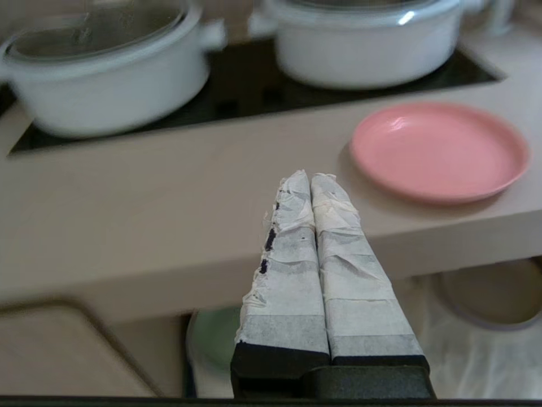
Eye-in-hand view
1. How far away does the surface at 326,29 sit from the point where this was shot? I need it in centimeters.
Somewhere near 53 centimeters.
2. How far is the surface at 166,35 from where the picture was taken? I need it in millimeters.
Depth: 501 millimeters.
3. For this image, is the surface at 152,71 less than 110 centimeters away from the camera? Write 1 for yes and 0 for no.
1
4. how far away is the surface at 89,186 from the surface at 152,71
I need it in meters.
Somewhere around 0.18 meters.
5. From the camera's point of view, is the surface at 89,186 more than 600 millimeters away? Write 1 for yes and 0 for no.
0
